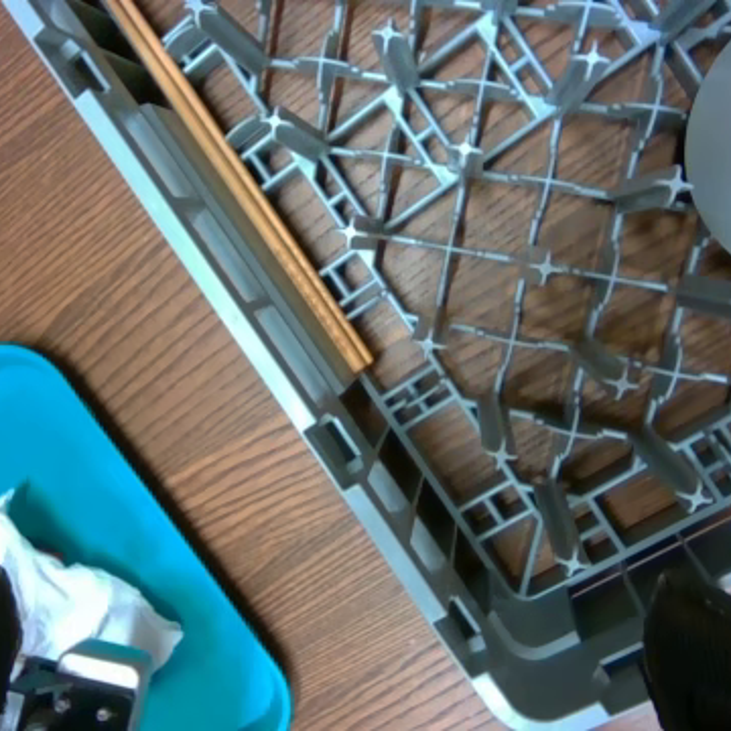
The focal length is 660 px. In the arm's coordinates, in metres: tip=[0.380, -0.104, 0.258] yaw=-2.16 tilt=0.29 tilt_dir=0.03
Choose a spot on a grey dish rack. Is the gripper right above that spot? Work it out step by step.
Grey dish rack: at (535, 626)
Spot straight below the gripper: (418, 336)
Error right in the picture ≈ 0.063 m
Error up in the picture ≈ -0.134 m
Picture right, in the arm's axes = (cos(yaw), sin(yaw)) = (cos(-2.16), sin(-2.16)) = (-0.556, -0.831)
Picture up, in the arm's axes = (-sin(yaw), cos(yaw)) = (0.831, -0.556)
Move = error right × picture right + error up × picture up = 0.063 × (-0.556, -0.831) + (-0.134) × (0.831, -0.556) = (-0.146, 0.022) m
Goal = tip + move = (0.380, -0.104) + (-0.146, 0.022) = (0.234, -0.082) m
Length of the move = √((-0.146)² + 0.022²) = 0.148 m
Lined up (within 0.02 m)? 0.148 ≥ 0.02, so no
